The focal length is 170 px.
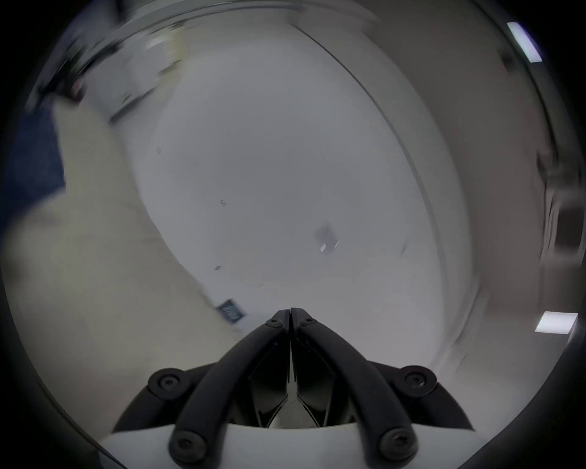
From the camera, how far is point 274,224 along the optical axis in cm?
123.0

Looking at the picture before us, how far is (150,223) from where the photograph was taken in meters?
0.794

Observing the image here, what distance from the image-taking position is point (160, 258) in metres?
0.699

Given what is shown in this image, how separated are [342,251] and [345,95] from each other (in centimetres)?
172.3

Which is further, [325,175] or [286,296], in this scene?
[325,175]

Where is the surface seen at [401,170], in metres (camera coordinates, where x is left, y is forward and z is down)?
(-1.334, 1.785, -0.792)

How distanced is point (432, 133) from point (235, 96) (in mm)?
2072

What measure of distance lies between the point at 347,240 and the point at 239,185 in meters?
0.984

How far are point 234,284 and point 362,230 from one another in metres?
1.181

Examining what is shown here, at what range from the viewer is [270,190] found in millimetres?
1217

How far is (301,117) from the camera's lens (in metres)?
1.295

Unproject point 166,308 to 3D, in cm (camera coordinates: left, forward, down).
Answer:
(45.9, 48.2, 26.7)

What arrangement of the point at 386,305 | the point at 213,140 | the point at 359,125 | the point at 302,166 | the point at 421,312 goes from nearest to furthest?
the point at 213,140, the point at 302,166, the point at 359,125, the point at 386,305, the point at 421,312

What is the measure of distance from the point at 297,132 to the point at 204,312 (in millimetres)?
1449

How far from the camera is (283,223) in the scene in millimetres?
1253

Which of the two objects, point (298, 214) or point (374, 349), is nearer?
point (298, 214)

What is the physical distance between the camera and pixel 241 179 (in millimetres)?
1142

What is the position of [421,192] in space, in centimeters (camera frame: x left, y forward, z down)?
(-170.1, 185.5, -56.4)

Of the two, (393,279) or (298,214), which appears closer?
(298,214)

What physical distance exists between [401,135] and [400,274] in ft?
5.540

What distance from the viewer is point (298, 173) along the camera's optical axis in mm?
1290

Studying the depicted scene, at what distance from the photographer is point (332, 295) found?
141.0 cm

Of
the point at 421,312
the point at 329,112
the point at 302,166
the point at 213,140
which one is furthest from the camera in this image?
the point at 421,312
